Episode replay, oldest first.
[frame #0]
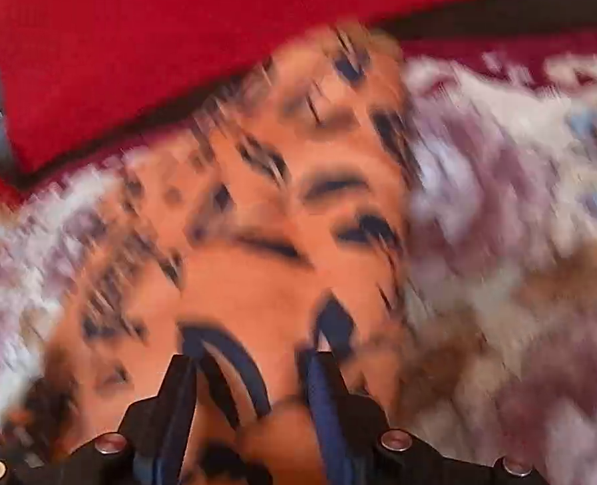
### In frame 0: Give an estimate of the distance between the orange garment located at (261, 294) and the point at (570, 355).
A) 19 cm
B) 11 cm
B

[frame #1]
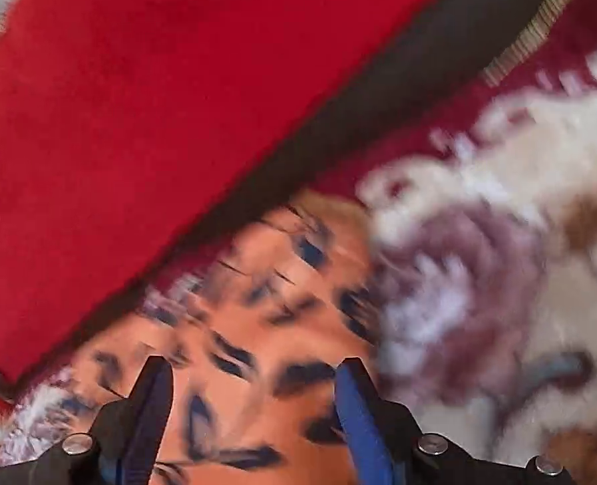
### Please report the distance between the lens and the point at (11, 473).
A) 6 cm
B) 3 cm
A

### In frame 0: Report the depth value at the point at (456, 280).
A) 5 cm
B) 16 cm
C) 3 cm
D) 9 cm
B

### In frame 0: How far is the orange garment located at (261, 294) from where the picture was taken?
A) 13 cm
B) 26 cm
A

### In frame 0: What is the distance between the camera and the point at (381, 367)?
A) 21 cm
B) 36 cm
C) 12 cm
C

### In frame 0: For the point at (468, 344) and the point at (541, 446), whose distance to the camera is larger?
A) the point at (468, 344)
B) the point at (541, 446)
A

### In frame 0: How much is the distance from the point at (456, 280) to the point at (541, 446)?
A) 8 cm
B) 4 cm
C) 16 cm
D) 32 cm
A

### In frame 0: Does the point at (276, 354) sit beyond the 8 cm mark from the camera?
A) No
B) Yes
B

